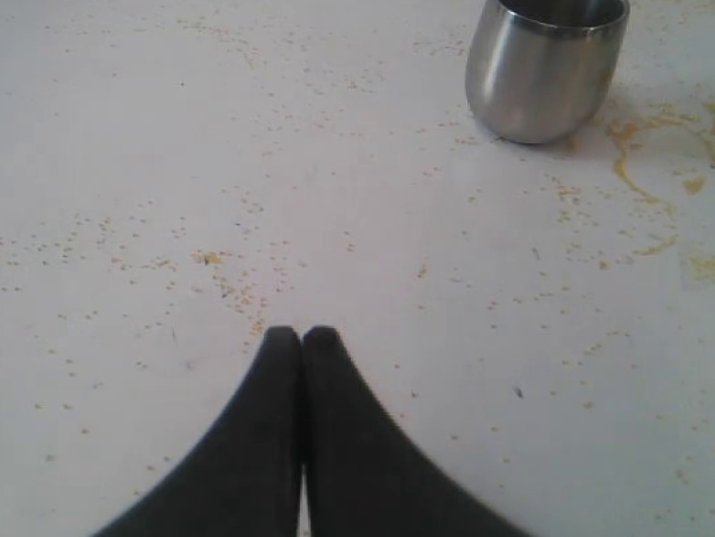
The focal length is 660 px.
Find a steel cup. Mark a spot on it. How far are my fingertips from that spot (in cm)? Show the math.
Where the fingertips would meet: at (300, 375), depth ≈ 12.0 cm
Steel cup: at (544, 54), depth ≈ 32.6 cm
Ahead = object depth − fingertip depth = 32.6 − 12.0 = 20.6 cm
Right of the fingertips ≈ 12.3 cm
Down from the fingertips ≈ -10.3 cm
Total distance = √(ahead² + right² + down²) = √(20.6² + 12.3² + (-10.3)²) = 26.1 cm
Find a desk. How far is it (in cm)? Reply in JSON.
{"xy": [107, 149], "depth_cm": 36.6}
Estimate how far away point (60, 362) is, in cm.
26.0
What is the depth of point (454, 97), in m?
0.406
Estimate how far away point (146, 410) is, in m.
0.244
